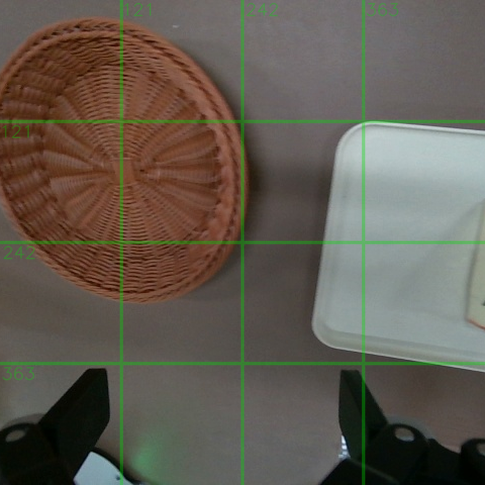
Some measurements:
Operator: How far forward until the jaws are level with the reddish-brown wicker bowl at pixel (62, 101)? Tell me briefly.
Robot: 300 millimetres in the pointing direction.
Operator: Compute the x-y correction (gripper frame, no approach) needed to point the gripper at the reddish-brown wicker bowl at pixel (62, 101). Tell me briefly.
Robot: Just 201 millimetres to the left and 167 millimetres up.
